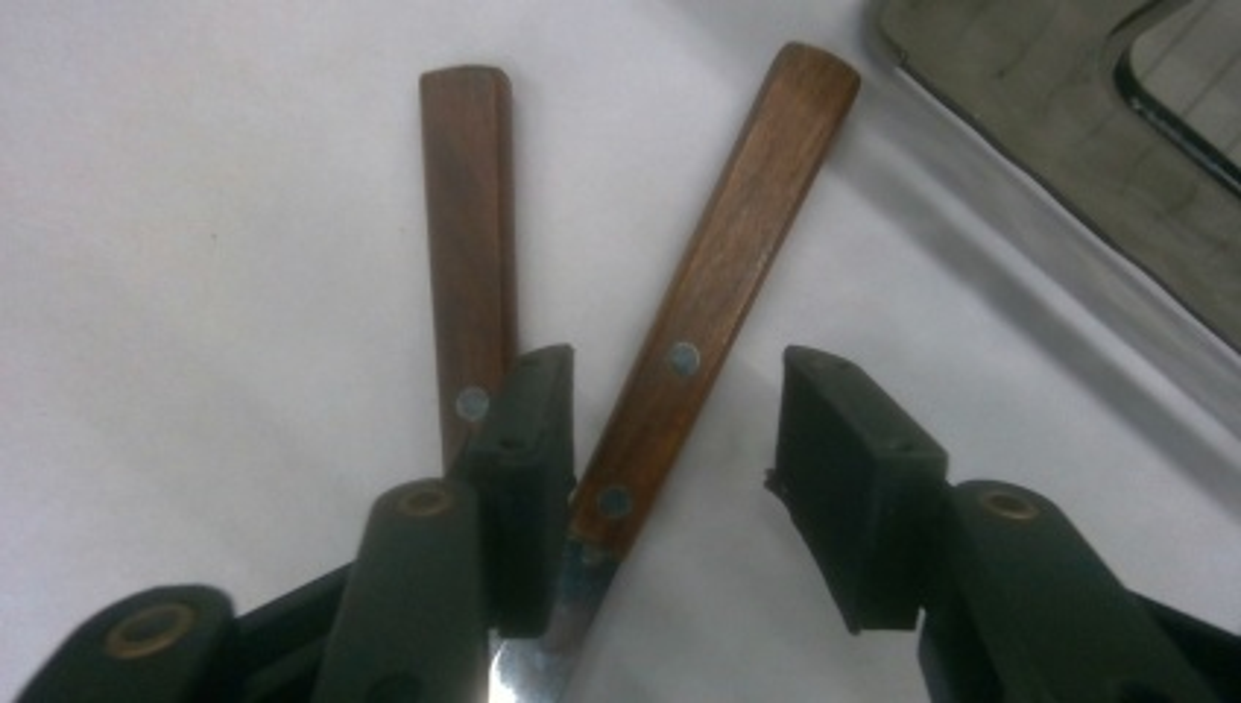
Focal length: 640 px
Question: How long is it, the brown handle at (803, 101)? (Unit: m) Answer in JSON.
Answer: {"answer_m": 0.097}

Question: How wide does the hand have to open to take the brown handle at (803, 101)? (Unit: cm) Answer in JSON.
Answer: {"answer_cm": 1.3}

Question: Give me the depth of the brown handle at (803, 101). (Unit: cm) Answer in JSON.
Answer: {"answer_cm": 11.3}

